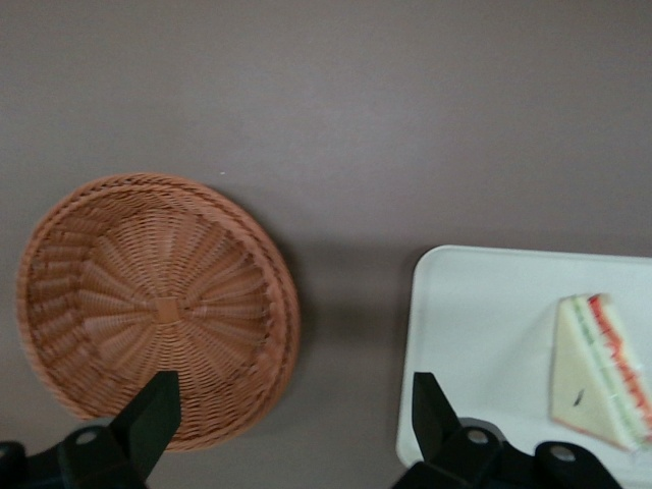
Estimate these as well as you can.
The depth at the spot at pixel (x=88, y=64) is 41.0cm.
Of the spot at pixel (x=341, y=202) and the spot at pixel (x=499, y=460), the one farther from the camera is the spot at pixel (x=341, y=202).
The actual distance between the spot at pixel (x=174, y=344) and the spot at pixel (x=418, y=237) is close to 29.5cm.
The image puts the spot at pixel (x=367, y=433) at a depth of 46.1cm.
